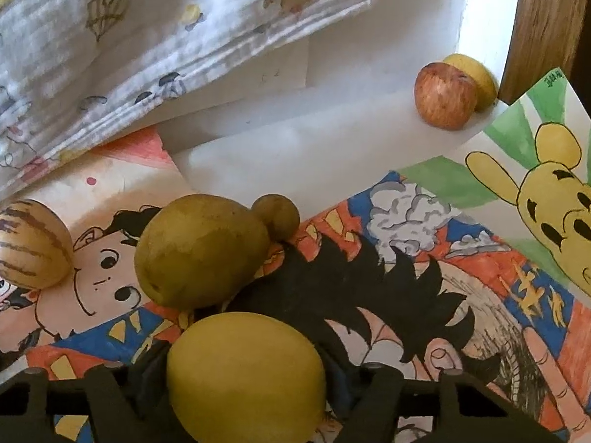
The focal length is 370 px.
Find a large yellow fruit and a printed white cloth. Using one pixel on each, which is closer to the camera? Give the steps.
Large yellow fruit: at (245, 378), depth: about 10.5 cm
Printed white cloth: at (1, 52), depth: about 14.4 cm
Comparison: 10.5 < 14.4
Closer: large yellow fruit
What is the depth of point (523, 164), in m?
0.249
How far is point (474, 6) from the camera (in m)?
0.272
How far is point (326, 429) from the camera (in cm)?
13.7
